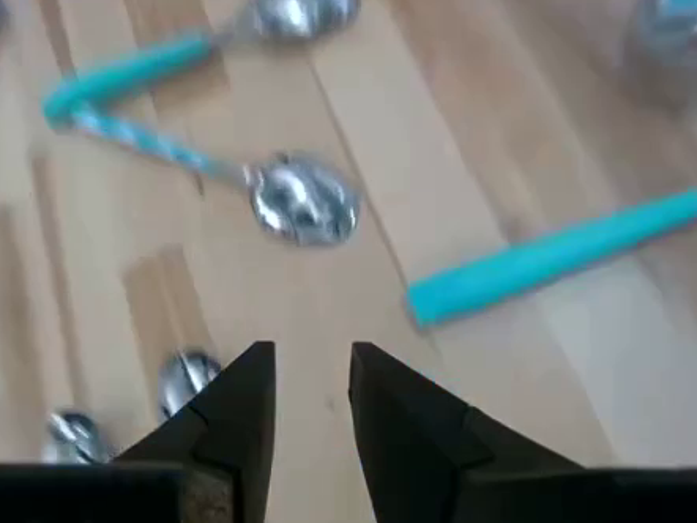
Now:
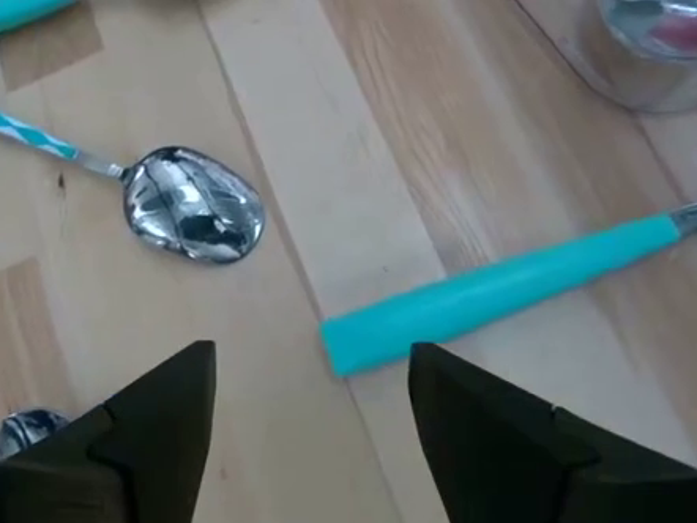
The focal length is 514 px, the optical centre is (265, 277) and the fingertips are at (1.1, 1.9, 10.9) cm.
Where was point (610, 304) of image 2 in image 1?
[652, 264]
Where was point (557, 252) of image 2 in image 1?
[601, 224]
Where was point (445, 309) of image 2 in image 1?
[507, 274]
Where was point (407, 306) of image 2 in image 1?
[475, 272]
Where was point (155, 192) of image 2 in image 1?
[273, 193]
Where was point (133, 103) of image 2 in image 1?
[254, 126]
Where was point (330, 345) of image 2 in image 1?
[413, 304]
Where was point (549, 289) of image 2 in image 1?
[594, 255]
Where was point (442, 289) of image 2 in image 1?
[503, 258]
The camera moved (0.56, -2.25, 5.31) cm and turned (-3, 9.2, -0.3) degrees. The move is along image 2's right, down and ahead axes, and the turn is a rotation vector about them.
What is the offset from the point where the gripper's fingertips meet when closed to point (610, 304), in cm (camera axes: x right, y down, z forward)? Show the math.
Same point in image 1: (652, 264)
Lens distortion: small
Corrected for the turn = (652, 264) rotated by (3, -9.2, 0.3) degrees = (537, 241)
Disparity in x = 537 - 610 = -73 px
Pixels from centre = 537 - 265 = 272 px
Depth = (focal length × move right - pixels from centre × move ahead) / disparity = (514 × 0.56 - 272 × 5.31) / (-73) = (287.84 - 1444.32) / (-73) = -1156.48 / (-73) = 15.8 cm
Right of the camera = (x - centre x) × depth / focal length = (610 - 265) × 15.8 / 514 = 10.6 cm
Down from the camera = (y - centre y) × depth / focal length = (304 - 277) × 15.8 / 514 = 0.8 cm
Offset = (right, down, depth) - fingertips = (10.6, 0.8, 15.8) - (1.1, 1.9, 10.9) = (9.5, -1.1, 4.9) cm
Between the fingers? no
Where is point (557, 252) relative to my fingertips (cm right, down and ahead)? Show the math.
Same point in image 1: (601, 224)
Lens distortion: small
Corrected for the turn = (601, 224) rotated by (3, -9.2, 0.3) degrees = (496, 204)
Disparity in x = 496 - 557 = -61 px
Pixels from centre = 496 - 265 = 231 px
Depth = (focal length × move right - pixels from centre × move ahead) / disparity = (514 × 0.56 - 231 × 5.31) / (-61) = (287.84 - 1226.61) / (-61) = -938.77 / (-61) = 15.4 cm
Right of the camera = (x - centre x) × depth / focal length = (557 - 265) × 15.4 / 514 = 8.7 cm
Down from the camera = (y - centre y) × depth / focal length = (252 - 277) × 15.4 / 514 = -0.7 cm
Offset = (right, down, depth) - fingertips = (8.7, -0.7, 15.4) - (1.1, 1.9, 10.9) = (7.6, -2.6, 4.5) cm
Between the fingers? no
